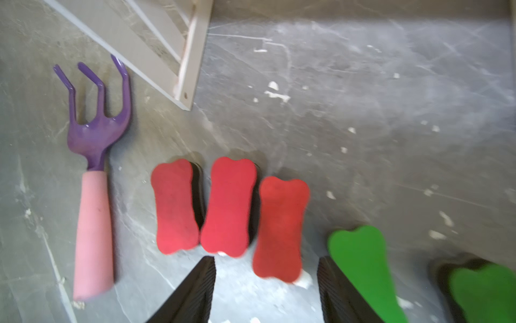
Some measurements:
Prompt: How far must the arm move sideways so the gripper is aligned with the pink handle at pixel (94, 280)?
Response: left by 14.1 centimetres

Prompt: how much to nudge the hand left or right for the fork at pixel (90, 137)
Response: left by 17.9 centimetres

Prompt: Please report the left/right offset of the top-tier red eraser at pixel (171, 176) from the gripper.
Response: left by 8.0 centimetres

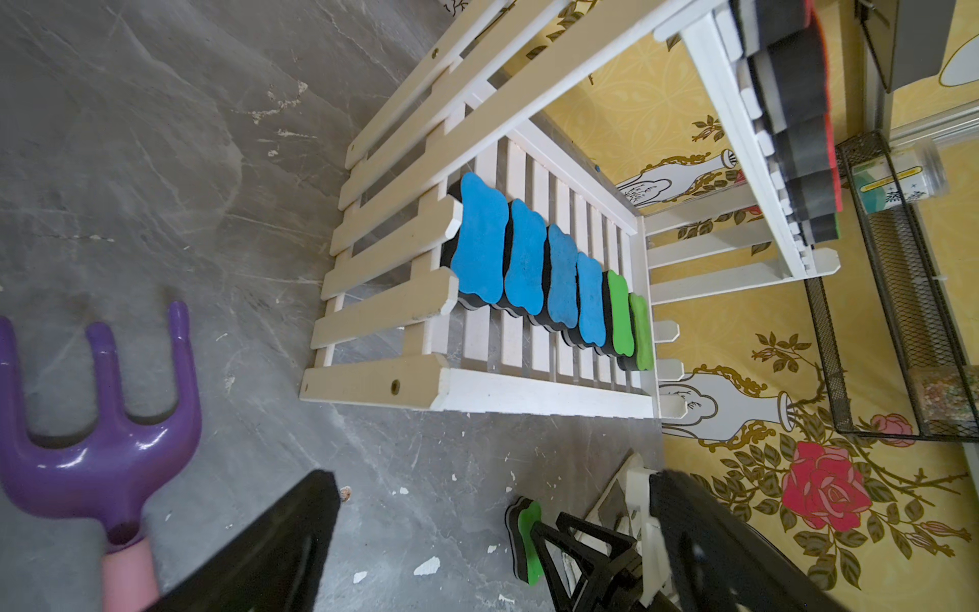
Prompt: How far must the arm move sideways so the gripper is aligned with the purple garden fork at pixel (97, 479)?
Response: left by 20.2 centimetres

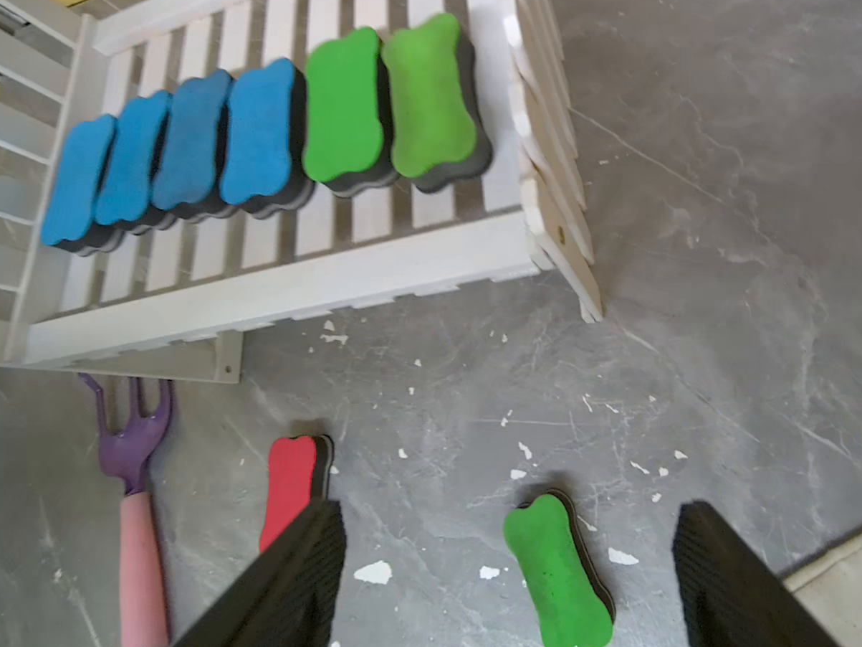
Prompt: How far must the arm move sideways so the gripper is aligned with the green eraser at pixel (539, 530)?
Response: right by 2.1 centimetres

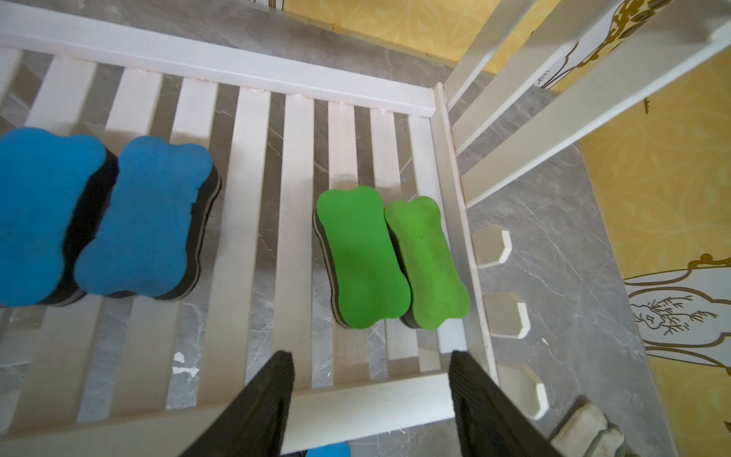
Prompt: How far must the arm move sideways so the gripper is aligned with the green eraser at pixel (440, 296)?
Response: right by 4.1 centimetres

